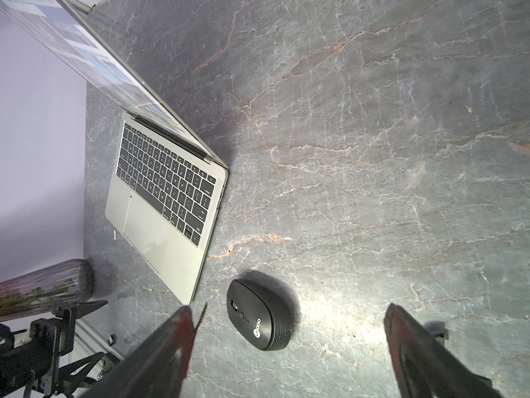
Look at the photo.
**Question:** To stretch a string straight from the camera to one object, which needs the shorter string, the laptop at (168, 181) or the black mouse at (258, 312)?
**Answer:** the black mouse

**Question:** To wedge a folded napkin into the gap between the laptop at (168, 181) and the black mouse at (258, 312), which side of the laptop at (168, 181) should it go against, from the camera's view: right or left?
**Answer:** right

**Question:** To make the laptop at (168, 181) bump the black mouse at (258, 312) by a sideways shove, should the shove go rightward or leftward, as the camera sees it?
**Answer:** rightward

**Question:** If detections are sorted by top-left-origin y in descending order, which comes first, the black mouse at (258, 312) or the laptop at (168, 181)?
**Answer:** the black mouse

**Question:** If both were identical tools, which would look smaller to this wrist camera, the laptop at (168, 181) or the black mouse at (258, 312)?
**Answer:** the laptop

